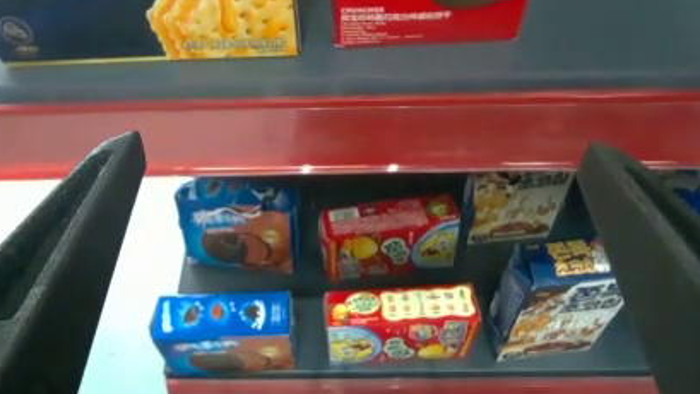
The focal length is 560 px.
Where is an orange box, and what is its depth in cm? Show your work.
Pixel: (391, 324)
Endpoints: (327, 328), (480, 320)
Size in pixels = sqrt((480 - 327)^2 + (328 - 320)^2) = 153 px
Physical size: about 14.5 cm
Distance from the camera = focal length * physical size / size in pixels = 560 * 14.5 / 153 = 53.1 cm
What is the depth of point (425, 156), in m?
0.256
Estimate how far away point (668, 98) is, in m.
0.234
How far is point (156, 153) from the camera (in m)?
0.267
